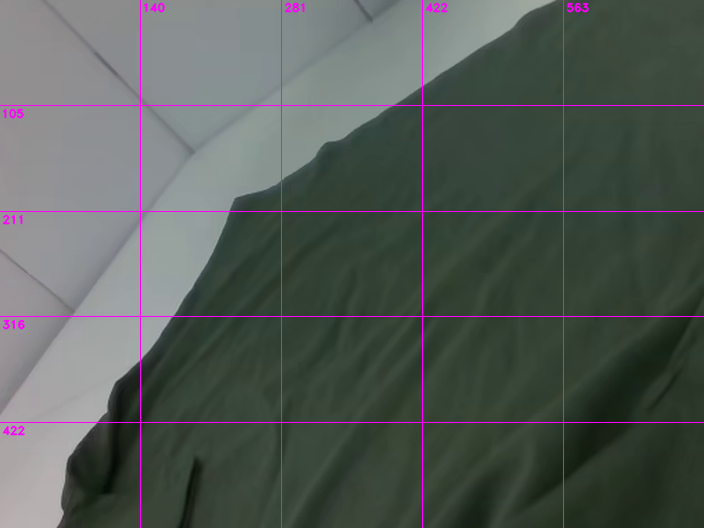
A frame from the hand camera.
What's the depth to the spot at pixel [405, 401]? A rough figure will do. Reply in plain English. Maybe 379 millimeters.
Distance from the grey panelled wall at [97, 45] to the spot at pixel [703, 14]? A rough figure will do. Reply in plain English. It comes to 958 millimeters.
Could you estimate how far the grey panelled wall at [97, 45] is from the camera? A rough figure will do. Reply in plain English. I'd estimate 1212 millimeters.
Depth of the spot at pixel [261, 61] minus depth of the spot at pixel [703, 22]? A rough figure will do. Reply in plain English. The spot at pixel [261, 61] is farther by 727 millimeters.
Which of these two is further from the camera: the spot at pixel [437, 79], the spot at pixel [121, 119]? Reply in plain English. The more distant is the spot at pixel [121, 119].
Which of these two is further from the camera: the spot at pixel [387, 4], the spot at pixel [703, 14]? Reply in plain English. the spot at pixel [387, 4]
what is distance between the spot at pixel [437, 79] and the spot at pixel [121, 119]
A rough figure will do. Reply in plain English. About 677 millimeters.
